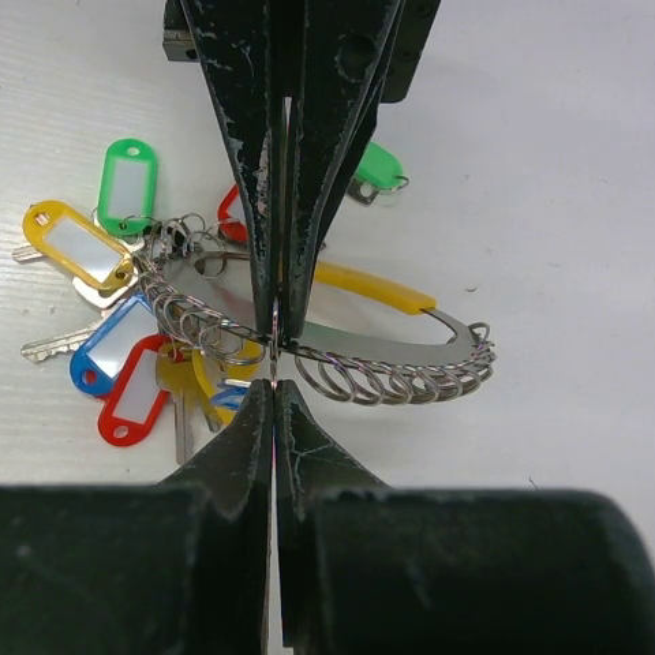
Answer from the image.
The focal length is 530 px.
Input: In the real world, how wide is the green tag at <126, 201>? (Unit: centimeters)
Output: 2.2 centimeters
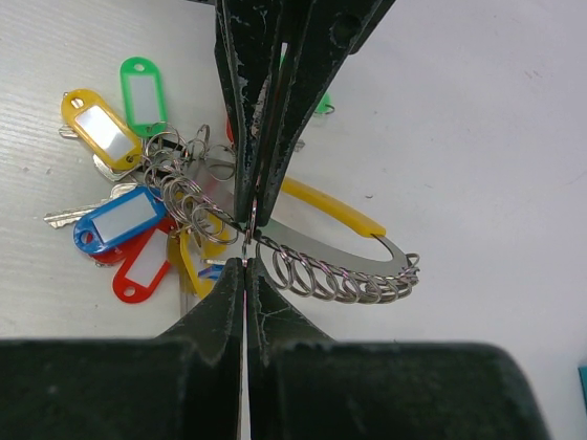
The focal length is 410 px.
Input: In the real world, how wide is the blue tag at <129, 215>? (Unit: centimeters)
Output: 2.2 centimeters
